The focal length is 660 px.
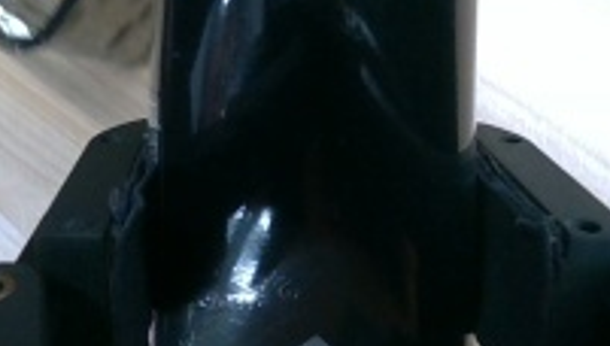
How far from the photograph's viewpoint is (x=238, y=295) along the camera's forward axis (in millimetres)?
79

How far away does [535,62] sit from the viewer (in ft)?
0.675

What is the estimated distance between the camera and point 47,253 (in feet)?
0.225

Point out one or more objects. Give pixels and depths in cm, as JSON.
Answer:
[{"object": "bottle", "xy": [311, 44], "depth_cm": 7.3}]

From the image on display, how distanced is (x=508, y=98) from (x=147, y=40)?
117 millimetres

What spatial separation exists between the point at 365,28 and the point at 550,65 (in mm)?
150

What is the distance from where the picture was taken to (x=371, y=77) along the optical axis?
0.074 m

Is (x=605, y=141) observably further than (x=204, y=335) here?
Yes

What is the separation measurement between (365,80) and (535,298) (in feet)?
0.101

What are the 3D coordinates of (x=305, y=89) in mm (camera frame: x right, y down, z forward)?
(0, -9, 74)

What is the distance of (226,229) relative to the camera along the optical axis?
0.256ft

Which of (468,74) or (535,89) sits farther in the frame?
(535,89)

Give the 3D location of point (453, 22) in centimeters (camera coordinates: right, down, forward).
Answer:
(1.7, -1.7, 7.7)

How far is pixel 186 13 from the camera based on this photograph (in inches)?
2.95

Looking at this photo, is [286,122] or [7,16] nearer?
[286,122]

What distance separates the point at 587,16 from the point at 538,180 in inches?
5.49

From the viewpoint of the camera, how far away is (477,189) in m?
0.086

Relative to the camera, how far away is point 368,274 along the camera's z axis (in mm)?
78
